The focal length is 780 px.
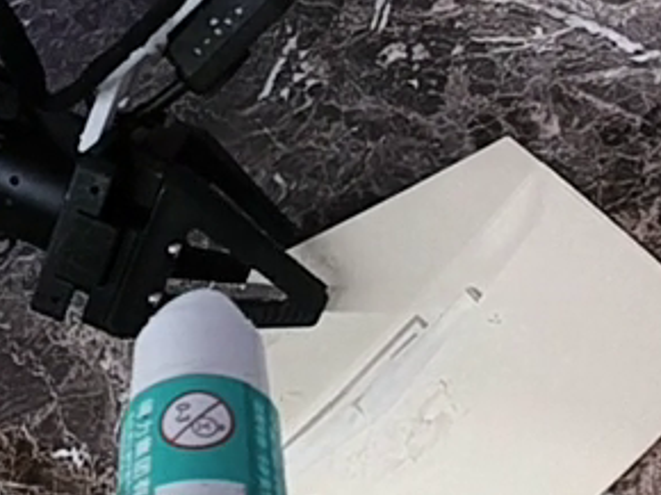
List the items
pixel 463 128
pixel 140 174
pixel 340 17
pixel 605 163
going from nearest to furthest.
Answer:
pixel 140 174
pixel 605 163
pixel 463 128
pixel 340 17

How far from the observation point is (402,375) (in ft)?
1.011

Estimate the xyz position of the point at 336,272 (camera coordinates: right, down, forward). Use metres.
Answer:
(0.003, 0.011, 0.346)

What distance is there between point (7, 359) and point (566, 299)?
0.336 meters

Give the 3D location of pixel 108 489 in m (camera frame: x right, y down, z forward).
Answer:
(-0.109, 0.126, 0.376)

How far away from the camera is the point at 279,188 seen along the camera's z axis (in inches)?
14.98

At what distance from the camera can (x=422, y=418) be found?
0.298m

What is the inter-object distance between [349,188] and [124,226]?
0.123m

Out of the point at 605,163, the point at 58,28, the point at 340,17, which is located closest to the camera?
the point at 605,163

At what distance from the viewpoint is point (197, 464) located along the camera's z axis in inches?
3.53

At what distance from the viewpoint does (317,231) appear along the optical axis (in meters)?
0.360

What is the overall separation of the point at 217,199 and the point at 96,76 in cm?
6.2

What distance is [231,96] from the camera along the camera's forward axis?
419mm

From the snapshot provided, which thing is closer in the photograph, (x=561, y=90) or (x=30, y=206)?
(x=30, y=206)

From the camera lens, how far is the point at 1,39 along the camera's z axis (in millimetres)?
253

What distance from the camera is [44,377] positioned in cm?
42.9

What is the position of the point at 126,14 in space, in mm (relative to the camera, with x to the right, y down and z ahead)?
(-138, -158, 504)

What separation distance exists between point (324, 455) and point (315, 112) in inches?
6.50

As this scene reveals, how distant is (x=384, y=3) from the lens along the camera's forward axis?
0.380m

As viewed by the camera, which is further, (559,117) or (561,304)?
(559,117)

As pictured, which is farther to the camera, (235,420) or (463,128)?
(463,128)

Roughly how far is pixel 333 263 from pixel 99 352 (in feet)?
0.495

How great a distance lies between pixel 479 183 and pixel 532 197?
0.081ft
